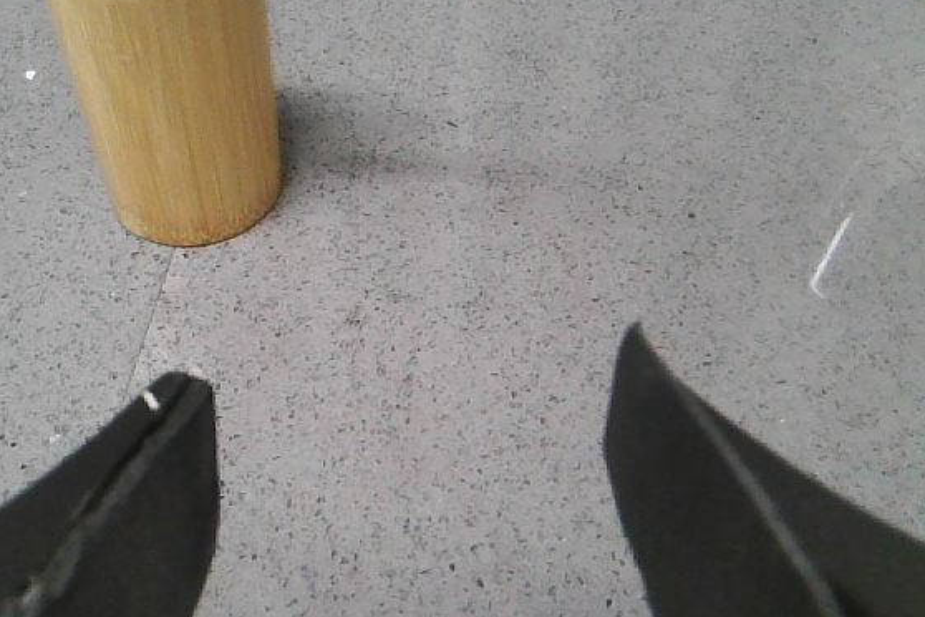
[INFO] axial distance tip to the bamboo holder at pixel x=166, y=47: 195 mm
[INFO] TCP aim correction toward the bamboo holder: left: 85 mm; up: 20 mm
